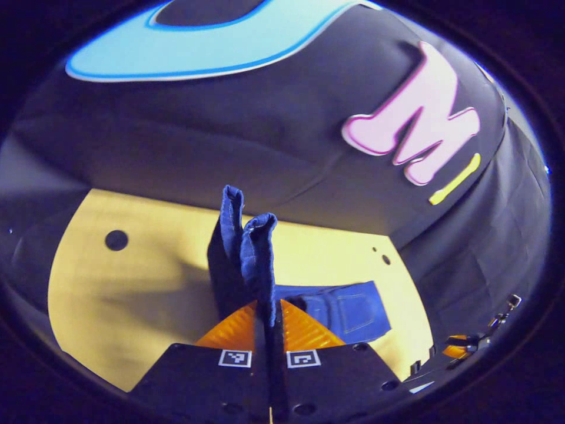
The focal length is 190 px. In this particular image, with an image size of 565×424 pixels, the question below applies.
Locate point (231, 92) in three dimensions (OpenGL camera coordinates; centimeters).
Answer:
(-5.1, 14.3, -15.5)

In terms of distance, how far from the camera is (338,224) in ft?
1.554

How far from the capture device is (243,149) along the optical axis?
231 millimetres

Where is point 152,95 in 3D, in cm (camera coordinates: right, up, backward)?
(-13.4, 14.2, -12.5)

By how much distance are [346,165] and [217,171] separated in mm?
205

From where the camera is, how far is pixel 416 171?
0.326 m

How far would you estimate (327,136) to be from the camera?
0.234 meters

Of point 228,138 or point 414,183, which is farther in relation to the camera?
point 414,183

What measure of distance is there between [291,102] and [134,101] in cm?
18.1

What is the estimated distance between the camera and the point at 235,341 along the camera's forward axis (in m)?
0.068

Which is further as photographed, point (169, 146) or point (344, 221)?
point (344, 221)

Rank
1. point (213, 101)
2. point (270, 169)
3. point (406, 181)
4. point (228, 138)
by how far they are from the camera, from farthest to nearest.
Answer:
point (406, 181) > point (270, 169) > point (228, 138) > point (213, 101)

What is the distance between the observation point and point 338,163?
0.934 ft

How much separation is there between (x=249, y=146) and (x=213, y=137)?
48mm

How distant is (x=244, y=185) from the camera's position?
296 millimetres

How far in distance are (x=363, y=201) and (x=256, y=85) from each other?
33.8cm

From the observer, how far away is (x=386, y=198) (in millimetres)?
397

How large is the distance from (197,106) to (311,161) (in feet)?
0.593

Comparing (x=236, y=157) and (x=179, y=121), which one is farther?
(x=236, y=157)

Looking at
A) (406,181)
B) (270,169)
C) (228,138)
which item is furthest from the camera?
(406,181)

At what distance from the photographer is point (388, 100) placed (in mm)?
183

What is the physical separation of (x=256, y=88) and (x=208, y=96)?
2.06 inches

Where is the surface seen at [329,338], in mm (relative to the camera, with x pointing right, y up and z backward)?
(25, -71, -71)
